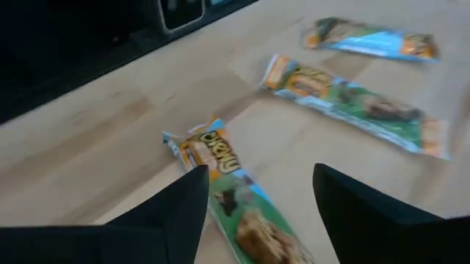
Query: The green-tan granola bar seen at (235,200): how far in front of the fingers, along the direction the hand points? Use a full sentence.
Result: For the fingertips to be even with the green-tan granola bar seen at (235,200), the arm must advance 0.010 metres.
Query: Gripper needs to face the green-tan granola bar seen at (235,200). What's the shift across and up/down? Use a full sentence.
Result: To center the green-tan granola bar seen at (235,200) on the tool axis, the gripper moves 0.013 metres to the left and 0.022 metres down.
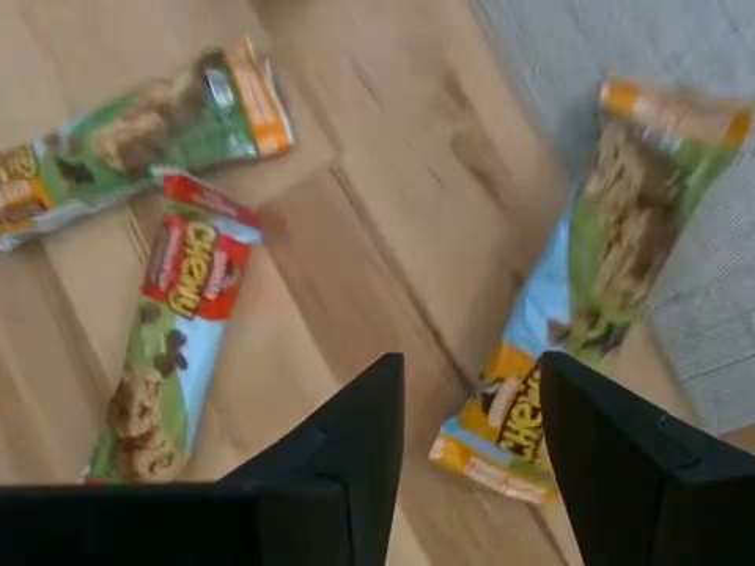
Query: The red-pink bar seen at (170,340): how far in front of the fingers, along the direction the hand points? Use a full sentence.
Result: For the fingertips to be even with the red-pink bar seen at (170,340), the arm must advance 0.063 metres.
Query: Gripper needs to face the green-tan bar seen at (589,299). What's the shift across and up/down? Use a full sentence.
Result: To center the green-tan bar seen at (589,299) on the tool axis, the gripper moves 0.036 metres to the right and 0.001 metres up.
